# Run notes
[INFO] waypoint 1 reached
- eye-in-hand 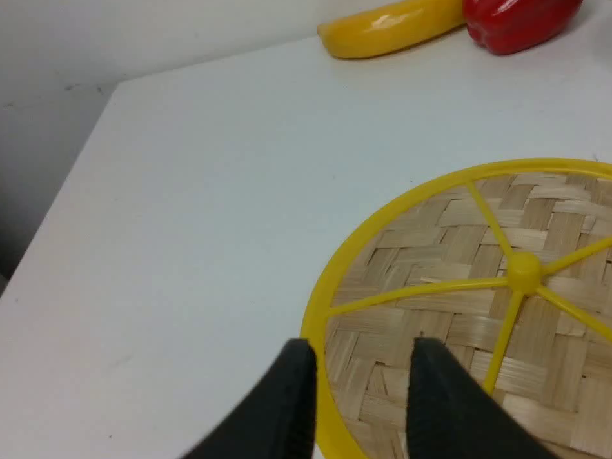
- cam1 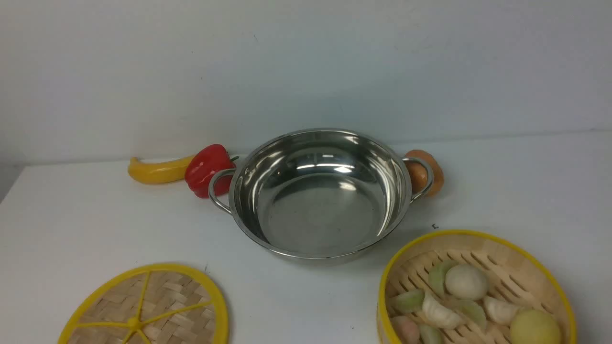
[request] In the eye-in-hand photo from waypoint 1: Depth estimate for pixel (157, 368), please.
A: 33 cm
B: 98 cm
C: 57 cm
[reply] A: 33 cm
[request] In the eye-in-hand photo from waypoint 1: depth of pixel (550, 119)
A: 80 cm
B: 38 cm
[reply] B: 38 cm
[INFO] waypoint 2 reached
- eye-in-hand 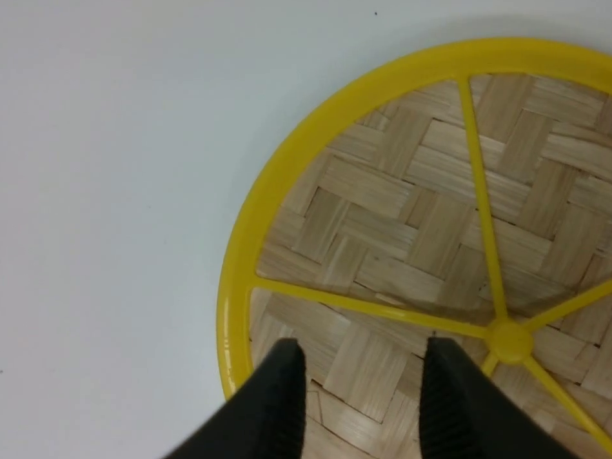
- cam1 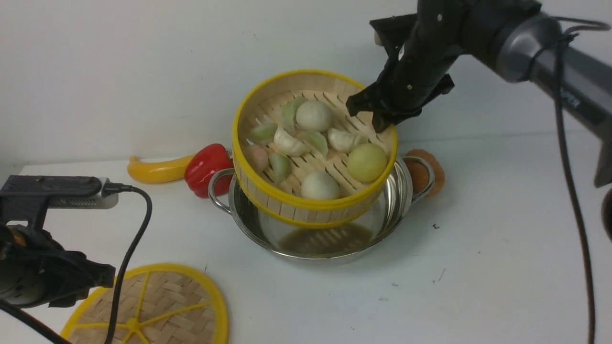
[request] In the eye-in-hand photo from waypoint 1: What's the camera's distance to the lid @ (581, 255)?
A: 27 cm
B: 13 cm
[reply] A: 27 cm
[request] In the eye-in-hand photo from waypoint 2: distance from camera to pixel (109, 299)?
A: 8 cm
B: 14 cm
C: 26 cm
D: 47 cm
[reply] C: 26 cm
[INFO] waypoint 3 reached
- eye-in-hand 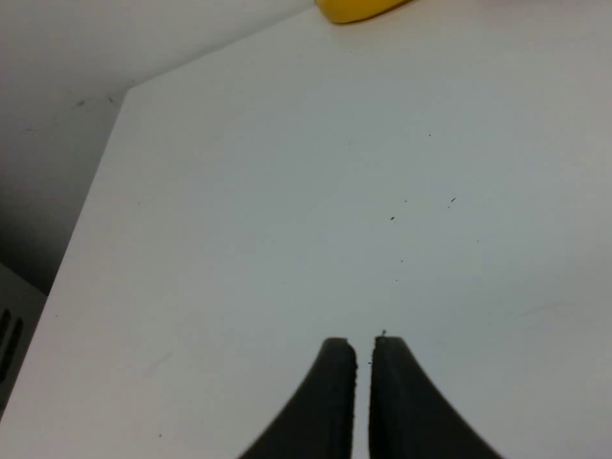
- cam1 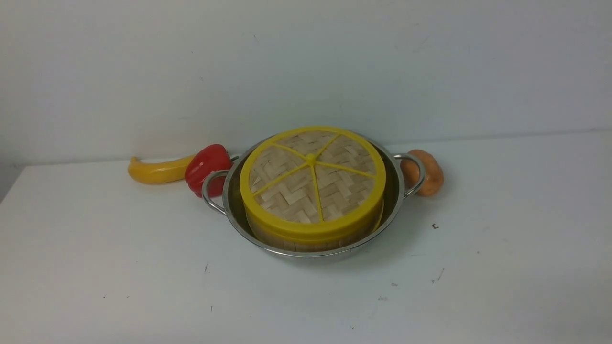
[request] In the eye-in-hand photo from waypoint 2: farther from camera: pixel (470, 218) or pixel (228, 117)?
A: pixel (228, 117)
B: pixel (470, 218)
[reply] A: pixel (228, 117)
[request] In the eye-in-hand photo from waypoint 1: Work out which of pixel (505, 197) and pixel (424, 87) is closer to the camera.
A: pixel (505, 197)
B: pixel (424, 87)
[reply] A: pixel (505, 197)
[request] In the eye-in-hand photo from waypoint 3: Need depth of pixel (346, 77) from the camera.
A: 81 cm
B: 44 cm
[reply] B: 44 cm
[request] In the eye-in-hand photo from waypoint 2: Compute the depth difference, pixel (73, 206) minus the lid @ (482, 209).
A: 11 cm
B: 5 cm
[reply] B: 5 cm
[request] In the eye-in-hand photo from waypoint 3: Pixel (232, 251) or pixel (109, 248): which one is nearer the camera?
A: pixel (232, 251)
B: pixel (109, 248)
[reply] A: pixel (232, 251)
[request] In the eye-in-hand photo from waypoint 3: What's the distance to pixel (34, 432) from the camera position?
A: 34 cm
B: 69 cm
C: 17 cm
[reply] A: 34 cm
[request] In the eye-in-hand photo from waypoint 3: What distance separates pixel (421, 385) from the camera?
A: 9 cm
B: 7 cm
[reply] A: 9 cm
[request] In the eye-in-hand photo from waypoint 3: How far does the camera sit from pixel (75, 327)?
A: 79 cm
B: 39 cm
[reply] B: 39 cm
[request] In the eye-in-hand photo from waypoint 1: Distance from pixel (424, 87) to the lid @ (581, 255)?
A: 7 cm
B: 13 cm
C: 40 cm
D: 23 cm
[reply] D: 23 cm
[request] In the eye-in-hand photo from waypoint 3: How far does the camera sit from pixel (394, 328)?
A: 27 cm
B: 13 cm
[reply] A: 27 cm
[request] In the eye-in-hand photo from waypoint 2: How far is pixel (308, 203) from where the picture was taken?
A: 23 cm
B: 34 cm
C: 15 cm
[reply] A: 23 cm
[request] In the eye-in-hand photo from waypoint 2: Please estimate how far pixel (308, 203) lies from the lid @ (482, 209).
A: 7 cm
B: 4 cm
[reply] A: 7 cm
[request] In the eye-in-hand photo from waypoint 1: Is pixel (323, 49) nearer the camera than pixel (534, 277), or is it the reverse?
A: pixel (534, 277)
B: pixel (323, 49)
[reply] A: pixel (534, 277)
